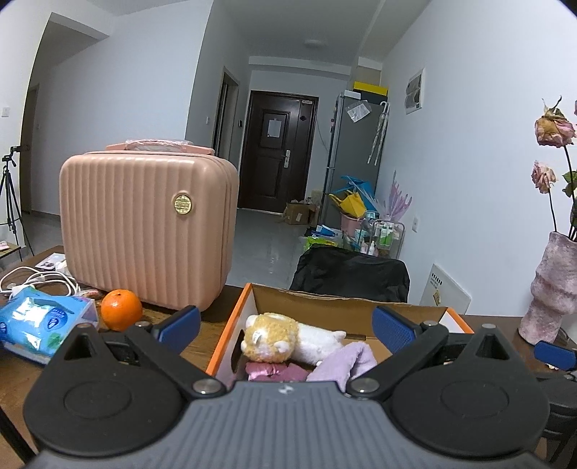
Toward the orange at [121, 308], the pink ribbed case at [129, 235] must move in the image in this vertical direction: down.
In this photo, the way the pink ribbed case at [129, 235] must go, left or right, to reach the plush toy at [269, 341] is right.
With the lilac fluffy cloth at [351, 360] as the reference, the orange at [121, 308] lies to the left in the picture.
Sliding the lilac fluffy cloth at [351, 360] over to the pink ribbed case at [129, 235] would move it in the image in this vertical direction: up.
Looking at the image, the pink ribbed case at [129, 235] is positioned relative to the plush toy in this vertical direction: up.
